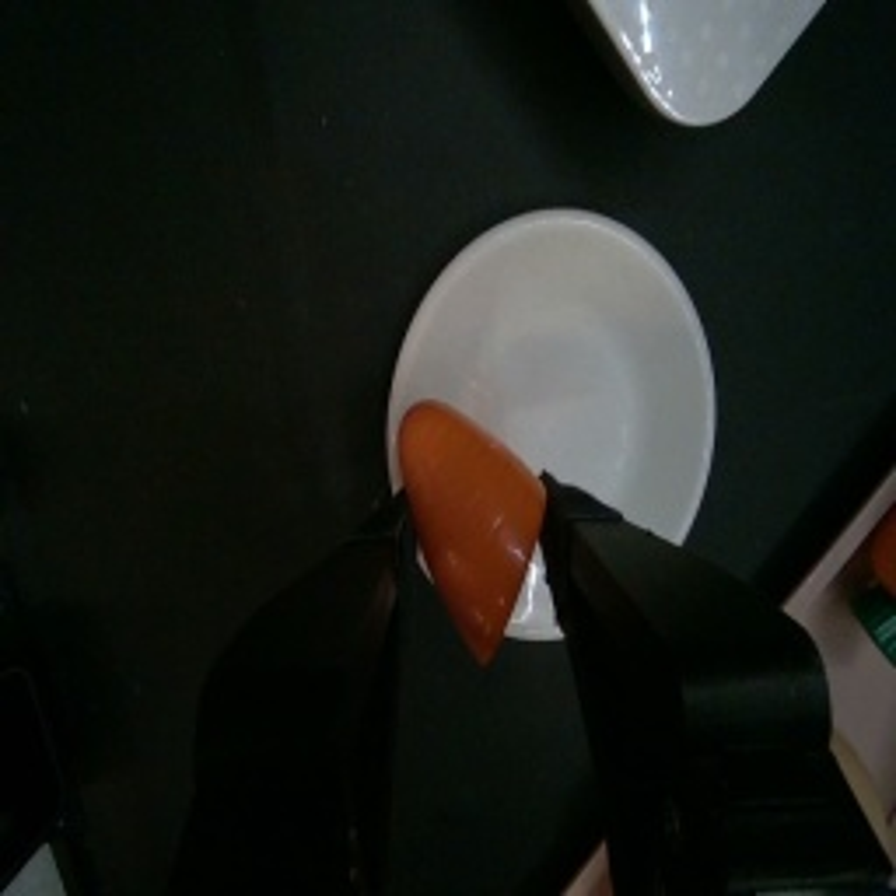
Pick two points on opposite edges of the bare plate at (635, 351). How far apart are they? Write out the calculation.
True span ≈ 9.6 cm
Edge pixels: (411, 335), (711, 391)
Span in the image = √((711 − 411)² + (391 − 335)²) = 305 px
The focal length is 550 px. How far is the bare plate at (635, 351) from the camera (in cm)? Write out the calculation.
Distance = focal length × true span / span in the image = 550 × 9.6 / 305 = 17.3 cm
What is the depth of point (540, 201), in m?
0.172
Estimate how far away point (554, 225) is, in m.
0.164
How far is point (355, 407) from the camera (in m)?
0.178
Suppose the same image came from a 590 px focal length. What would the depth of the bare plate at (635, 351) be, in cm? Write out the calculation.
Distance = focal length × true span / span in the image = 590 × 9.6 / 305 = 18.6 cm
